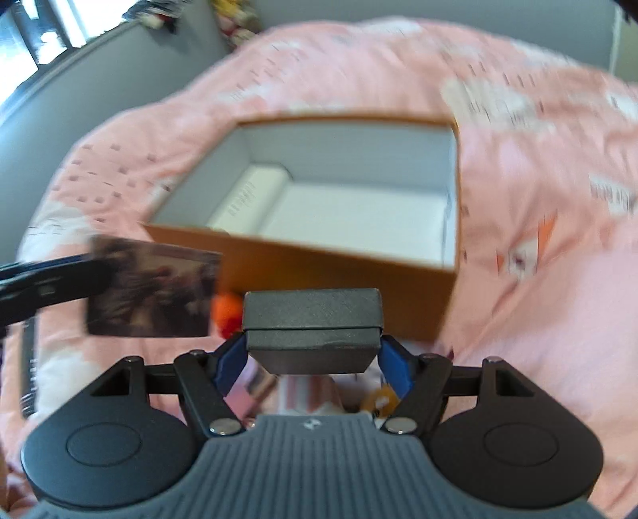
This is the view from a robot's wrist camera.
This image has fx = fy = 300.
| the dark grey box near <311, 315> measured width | 6 cm. |
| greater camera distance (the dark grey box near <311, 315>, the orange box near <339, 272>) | The orange box. |
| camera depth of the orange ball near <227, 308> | 30 cm. |
